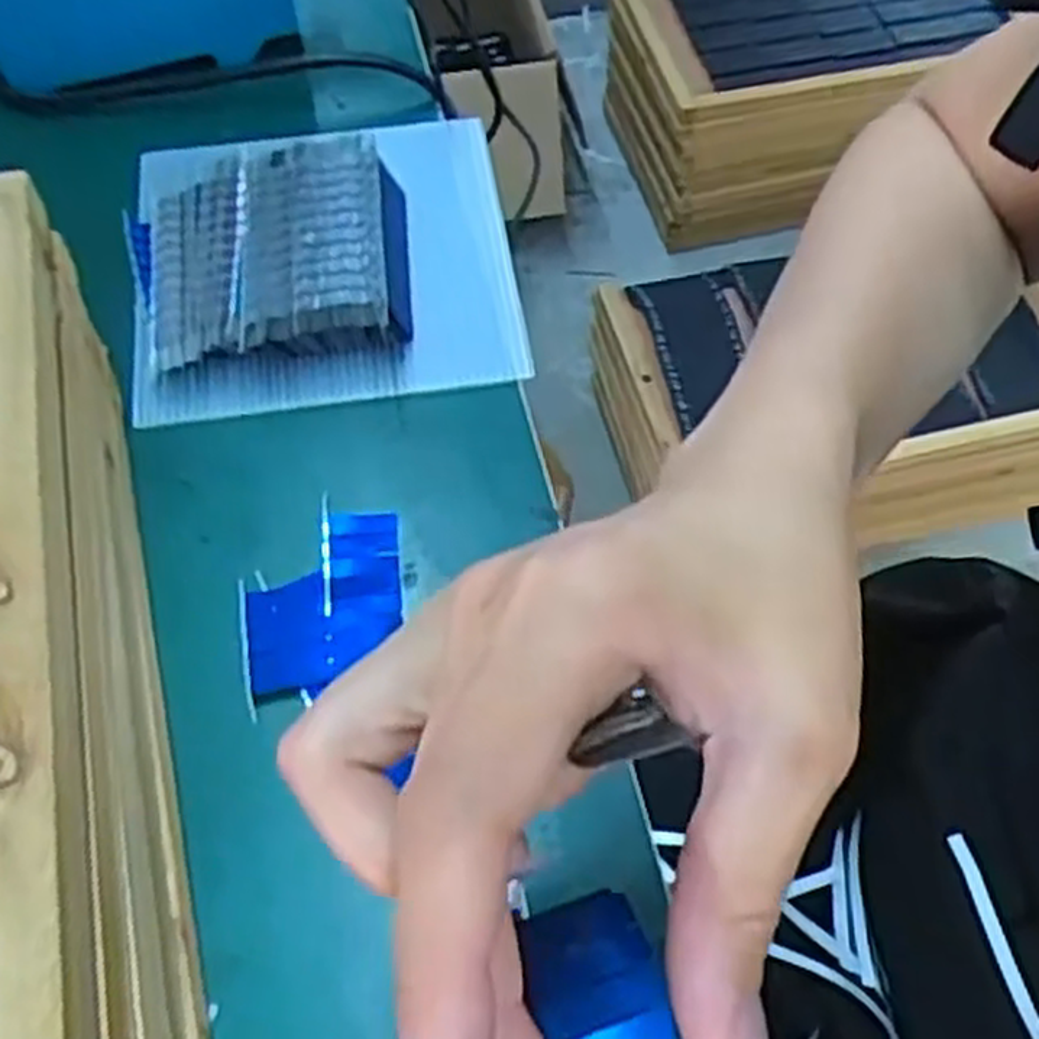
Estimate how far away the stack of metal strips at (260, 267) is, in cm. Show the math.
Opposite edges: (147, 266), (408, 234)
Real size ≈ 10.7 cm
Apparent size = √((408 − 147)² + (266 − 234)²) = 263 px
Focal length ≈ 1090 px
Depth = focal length × real size / apparent size = 1090 × 10.7 / 263 = 44.3 cm
